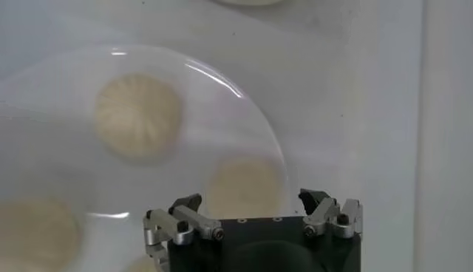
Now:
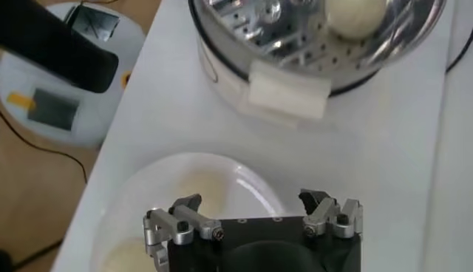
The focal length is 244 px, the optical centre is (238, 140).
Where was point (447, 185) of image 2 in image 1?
[436, 94]
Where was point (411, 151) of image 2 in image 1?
[399, 59]
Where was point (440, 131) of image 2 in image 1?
[425, 37]
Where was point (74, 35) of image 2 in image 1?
out of view
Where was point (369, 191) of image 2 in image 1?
[361, 106]
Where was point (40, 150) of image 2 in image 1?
out of view
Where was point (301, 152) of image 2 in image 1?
[282, 58]
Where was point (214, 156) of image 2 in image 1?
[161, 54]
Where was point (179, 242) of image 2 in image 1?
on the gripper
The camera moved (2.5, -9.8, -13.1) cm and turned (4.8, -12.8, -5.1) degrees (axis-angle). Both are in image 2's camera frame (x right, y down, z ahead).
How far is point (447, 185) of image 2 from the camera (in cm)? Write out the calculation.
In image 1: (436, 94)
Lens distortion: small
Without the rotation = (436, 94) rotated by (-4.8, 12.8, 5.1) degrees = (549, 131)
Shift in x = 549 - 447 = 102 px
Pixels from centre = 549 - 238 = 311 px
Depth = (focal length × move right - pixels from centre × move ahead) / shift = (244 × 2.5 - 311 × (-13.1)) / 102 = (610 - (-4074.1)) / 102 = 4684.1 / 102 = 45.9 cm
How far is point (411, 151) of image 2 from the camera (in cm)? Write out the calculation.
In image 1: (399, 59)
Lens distortion: small
Without the rotation = (399, 59) rotated by (-4.8, 12.8, 5.1) degrees = (494, 87)
Shift in x = 494 - 411 = 83 px
Pixels from centre = 494 - 238 = 256 px
Depth = (focal length × move right - pixels from centre × move ahead) / shift = (244 × 2.5 - 256 × (-13.1)) / 83 = (610 - (-3353.6)) / 83 = 3963.6 / 83 = 47.8 cm
